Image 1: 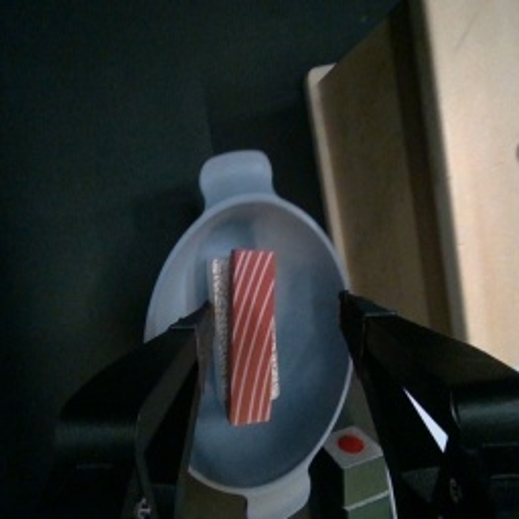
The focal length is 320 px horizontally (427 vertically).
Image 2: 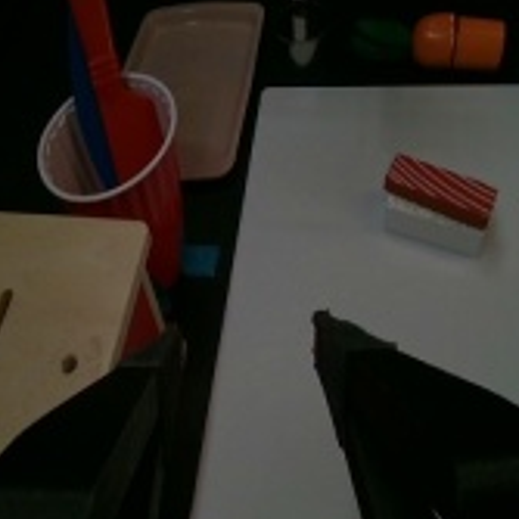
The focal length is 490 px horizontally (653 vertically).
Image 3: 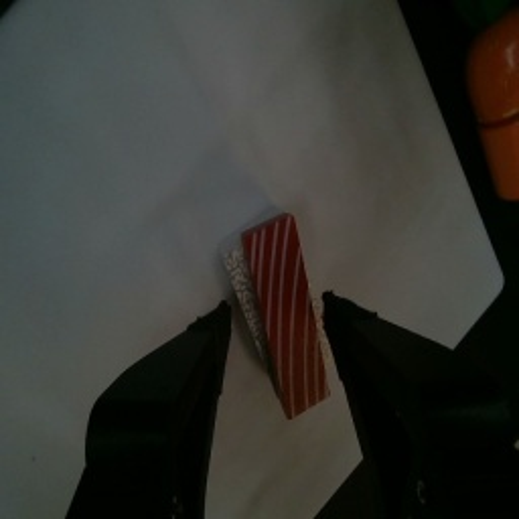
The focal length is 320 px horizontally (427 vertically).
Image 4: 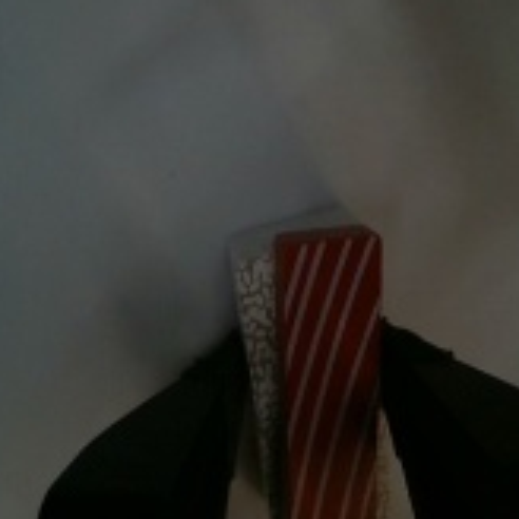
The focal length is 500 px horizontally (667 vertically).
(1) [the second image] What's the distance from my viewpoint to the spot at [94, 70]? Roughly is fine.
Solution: about 299 mm
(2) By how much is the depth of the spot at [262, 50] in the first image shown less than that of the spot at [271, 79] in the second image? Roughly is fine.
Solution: 272 mm
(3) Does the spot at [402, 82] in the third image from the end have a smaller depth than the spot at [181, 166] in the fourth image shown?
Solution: no
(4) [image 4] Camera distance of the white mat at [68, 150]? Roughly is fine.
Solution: about 134 mm
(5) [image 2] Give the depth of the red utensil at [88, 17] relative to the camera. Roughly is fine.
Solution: about 286 mm
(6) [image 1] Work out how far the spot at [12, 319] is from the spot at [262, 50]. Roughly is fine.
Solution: about 209 mm
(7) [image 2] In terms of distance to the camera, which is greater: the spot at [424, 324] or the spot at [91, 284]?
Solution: the spot at [424, 324]
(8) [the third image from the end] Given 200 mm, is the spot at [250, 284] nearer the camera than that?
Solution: no
